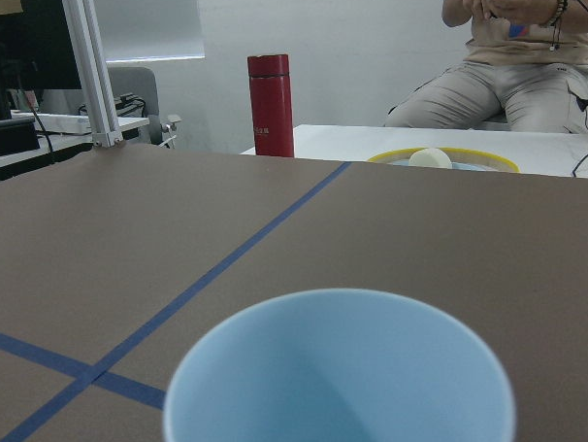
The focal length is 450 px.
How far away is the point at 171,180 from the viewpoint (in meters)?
0.55

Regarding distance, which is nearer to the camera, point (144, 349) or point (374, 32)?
point (144, 349)

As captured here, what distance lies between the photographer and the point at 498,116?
1.39 m

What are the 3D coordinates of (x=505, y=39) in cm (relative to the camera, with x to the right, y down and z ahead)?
(62.6, -53.9, 132.5)

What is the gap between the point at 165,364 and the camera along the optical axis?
243mm

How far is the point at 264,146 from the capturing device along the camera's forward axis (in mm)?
719

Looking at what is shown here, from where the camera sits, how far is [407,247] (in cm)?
34.6

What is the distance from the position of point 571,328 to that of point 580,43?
130.5 centimetres

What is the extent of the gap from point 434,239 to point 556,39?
1.20m

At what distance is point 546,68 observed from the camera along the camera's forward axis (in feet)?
4.15

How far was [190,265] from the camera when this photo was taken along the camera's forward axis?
0.34m

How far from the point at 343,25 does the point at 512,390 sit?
2.37m

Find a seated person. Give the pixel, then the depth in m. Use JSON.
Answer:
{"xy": [513, 53], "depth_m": 1.317}

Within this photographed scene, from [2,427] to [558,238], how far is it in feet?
1.22

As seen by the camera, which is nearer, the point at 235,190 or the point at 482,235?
the point at 482,235

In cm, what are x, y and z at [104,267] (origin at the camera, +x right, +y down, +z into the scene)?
(-14.6, 3.6, 35.0)

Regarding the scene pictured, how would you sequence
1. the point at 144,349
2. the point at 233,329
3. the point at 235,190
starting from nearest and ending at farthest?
the point at 233,329 → the point at 144,349 → the point at 235,190

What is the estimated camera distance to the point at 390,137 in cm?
111.0
